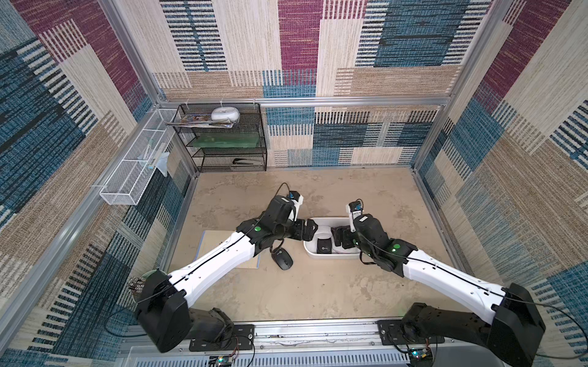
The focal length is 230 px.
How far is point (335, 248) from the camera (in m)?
0.933
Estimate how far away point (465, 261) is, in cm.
92.9
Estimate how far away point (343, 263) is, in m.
0.906
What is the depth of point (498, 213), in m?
0.765
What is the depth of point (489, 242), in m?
0.807
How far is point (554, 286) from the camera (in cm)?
60.4
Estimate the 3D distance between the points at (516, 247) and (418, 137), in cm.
61.2
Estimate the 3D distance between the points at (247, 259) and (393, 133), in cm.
92.8
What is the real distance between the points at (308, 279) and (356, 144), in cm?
68.6
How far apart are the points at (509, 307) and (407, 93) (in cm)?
80.7
